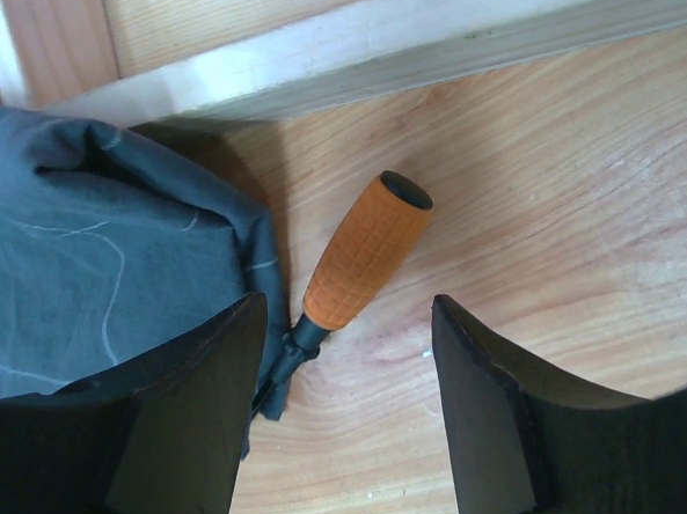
**Question:** Judging by the picture, is the gripper right of the wooden rack beam or left of it?
**Answer:** left

**Question:** Looking at the frame, which way is the orange handle from the wooden rack beam, up or down?
**Answer:** down

